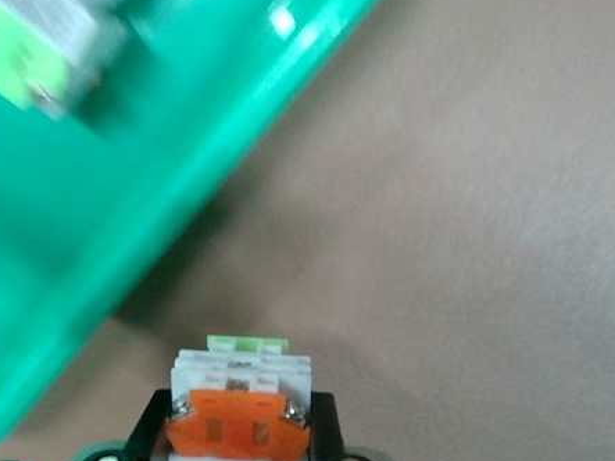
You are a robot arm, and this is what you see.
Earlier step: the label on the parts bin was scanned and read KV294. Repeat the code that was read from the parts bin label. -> The parts bin label read KV294.
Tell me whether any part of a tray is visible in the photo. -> Yes, part of a tray is visible.
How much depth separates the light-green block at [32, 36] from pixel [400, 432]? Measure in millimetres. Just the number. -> 68
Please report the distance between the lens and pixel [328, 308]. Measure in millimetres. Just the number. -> 196
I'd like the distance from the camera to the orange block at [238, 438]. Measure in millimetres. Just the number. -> 133
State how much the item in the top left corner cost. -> I can't tell its cost from the photo.
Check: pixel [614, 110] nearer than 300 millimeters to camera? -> Yes.
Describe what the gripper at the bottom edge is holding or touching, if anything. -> It appears to be holding a small part made of orange, white and light-green plastic with metal screws.
